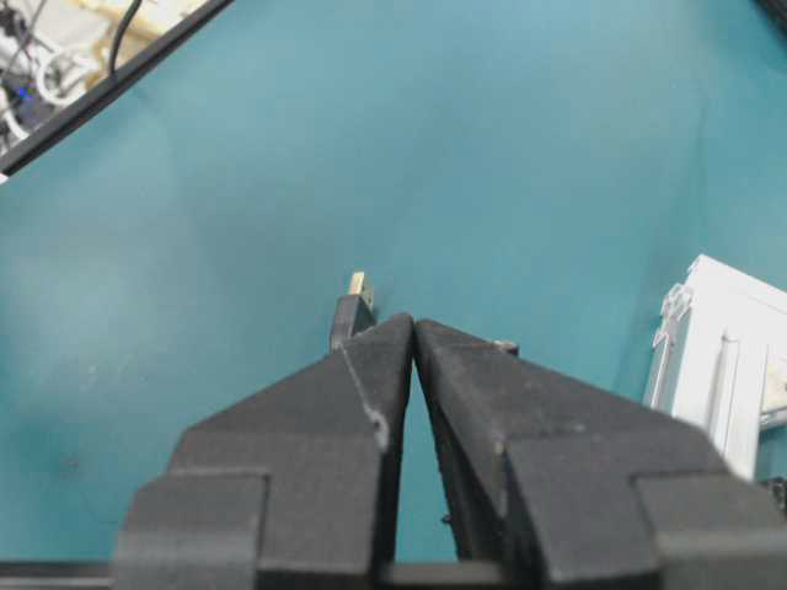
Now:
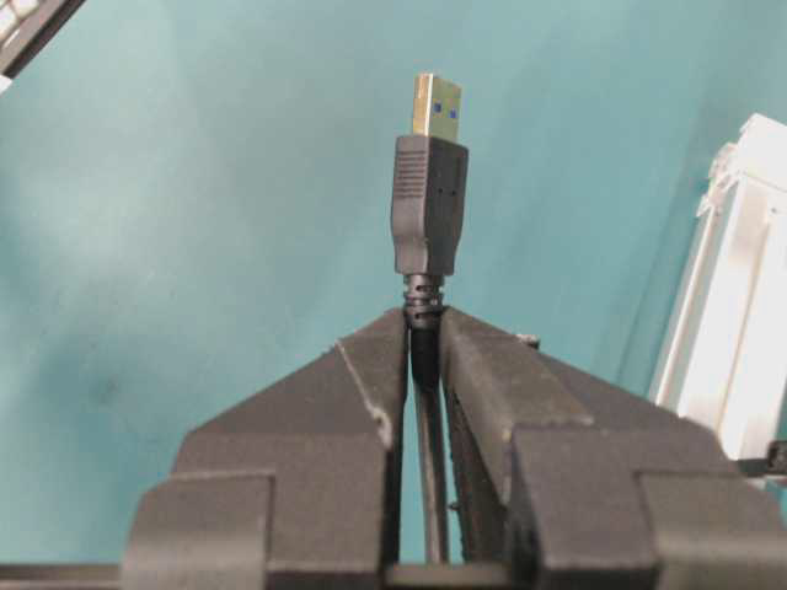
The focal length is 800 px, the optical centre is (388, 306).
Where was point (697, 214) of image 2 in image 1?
[653, 345]
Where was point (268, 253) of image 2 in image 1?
[246, 349]
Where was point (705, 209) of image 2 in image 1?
[660, 339]
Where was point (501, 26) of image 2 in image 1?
[471, 178]
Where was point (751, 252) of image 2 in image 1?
[707, 374]
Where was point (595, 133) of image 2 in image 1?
[557, 270]
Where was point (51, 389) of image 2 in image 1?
[9, 461]
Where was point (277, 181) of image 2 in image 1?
[259, 286]
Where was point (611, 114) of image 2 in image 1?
[571, 257]
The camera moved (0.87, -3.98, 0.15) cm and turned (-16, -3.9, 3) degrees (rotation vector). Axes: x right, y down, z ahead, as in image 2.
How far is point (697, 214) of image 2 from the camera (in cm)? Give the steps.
In image 1: (653, 345)
Lens distortion: small
With the camera's turn undone = (653, 345) rotated by (16, 3.9, -3) degrees = (720, 100)
Disparity in y = 100 - 214 = -114 px
Pixels from centre = 100 - 306 = -206 px
Depth = (focal length * move down - pixels from centre * move ahead) / disparity = (800 * (-3.98) - (-206) * 0.15) / (-114) = (-3184 - (-30.9)) / (-114) = -3153.1 / (-114) = 27.7 cm
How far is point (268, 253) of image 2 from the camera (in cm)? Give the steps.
In image 1: (246, 349)
Lens distortion: small
With the camera's turn undone = (246, 349) rotated by (16, 3.9, -3) degrees = (296, 129)
Disparity in y = 129 - 253 = -124 px
Pixels from centre = 129 - 306 = -177 px
Depth = (focal length * move down - pixels from centre * move ahead) / disparity = (800 * (-3.98) - (-177) * 0.15) / (-124) = (-3184 - (-26.55)) / (-124) = -3157.45 / (-124) = 25.5 cm
